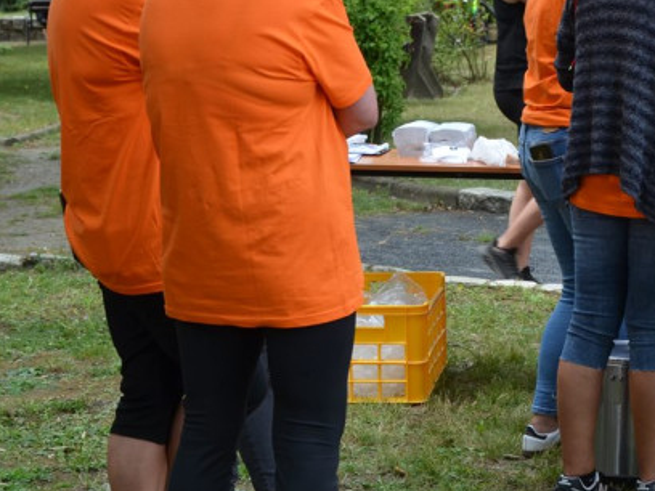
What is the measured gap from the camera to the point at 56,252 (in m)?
9.39

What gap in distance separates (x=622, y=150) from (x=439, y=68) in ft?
51.8

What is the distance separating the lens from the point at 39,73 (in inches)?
900

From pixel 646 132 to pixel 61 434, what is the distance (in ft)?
8.79

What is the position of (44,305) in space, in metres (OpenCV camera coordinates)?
(-1.46, 0.31, 7.92)

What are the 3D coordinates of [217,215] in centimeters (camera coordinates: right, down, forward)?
(-24, -7, 331)

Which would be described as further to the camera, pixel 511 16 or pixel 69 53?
pixel 511 16

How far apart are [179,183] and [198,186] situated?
0.19 feet

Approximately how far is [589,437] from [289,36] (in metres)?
2.03

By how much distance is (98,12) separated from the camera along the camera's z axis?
3723 millimetres

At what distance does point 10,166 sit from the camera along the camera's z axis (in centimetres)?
1400

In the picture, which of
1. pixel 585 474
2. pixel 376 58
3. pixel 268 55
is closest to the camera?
pixel 268 55

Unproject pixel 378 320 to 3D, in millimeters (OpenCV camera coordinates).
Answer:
(207, 303, 6019)

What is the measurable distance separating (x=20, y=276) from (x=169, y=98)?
5.65 m

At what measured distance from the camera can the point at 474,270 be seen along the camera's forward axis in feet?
28.8

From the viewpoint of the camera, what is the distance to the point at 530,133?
5214 mm

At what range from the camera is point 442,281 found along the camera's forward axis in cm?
631

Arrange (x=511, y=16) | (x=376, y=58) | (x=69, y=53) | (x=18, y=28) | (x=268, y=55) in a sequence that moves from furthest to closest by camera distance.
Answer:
(x=18, y=28), (x=376, y=58), (x=511, y=16), (x=69, y=53), (x=268, y=55)

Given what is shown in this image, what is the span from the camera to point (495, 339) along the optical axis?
22.8 feet

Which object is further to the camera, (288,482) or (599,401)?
(599,401)

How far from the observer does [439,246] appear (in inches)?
376

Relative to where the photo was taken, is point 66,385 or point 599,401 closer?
point 599,401

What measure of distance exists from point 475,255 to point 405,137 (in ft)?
9.33
